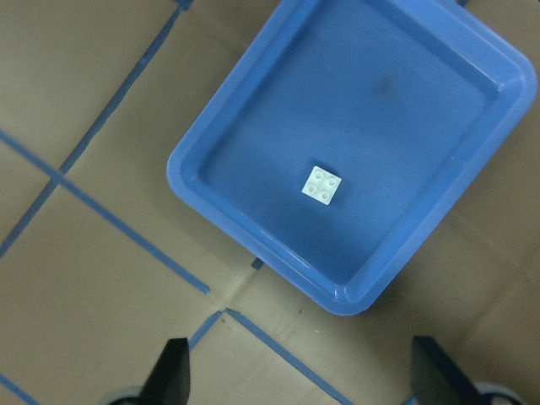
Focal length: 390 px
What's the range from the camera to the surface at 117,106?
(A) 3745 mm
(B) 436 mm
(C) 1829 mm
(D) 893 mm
B
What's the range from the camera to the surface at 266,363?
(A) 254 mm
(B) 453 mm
B
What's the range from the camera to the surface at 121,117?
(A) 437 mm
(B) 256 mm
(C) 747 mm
A
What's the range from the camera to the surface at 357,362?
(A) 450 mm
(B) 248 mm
A
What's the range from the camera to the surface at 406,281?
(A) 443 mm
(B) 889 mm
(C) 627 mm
A
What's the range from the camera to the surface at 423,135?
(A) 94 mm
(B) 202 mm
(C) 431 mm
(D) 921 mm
C
